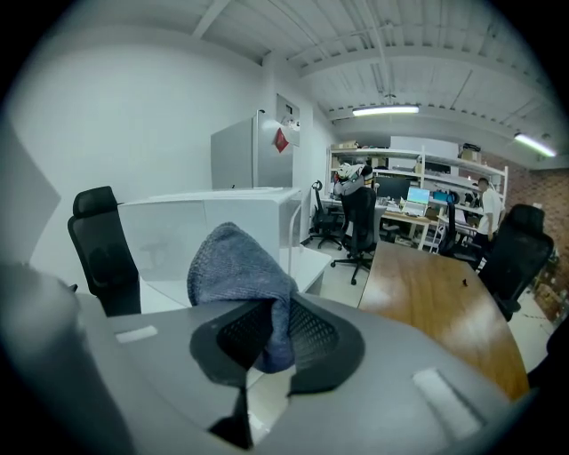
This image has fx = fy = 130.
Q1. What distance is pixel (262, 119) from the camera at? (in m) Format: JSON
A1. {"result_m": 0.73}

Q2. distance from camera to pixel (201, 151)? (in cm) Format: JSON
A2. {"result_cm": 101}

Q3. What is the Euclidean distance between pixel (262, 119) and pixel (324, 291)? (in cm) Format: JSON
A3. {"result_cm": 159}

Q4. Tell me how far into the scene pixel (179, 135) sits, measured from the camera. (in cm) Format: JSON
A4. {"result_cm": 82}

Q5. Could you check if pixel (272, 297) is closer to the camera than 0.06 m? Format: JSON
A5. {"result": false}

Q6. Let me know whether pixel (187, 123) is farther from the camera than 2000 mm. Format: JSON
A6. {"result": false}

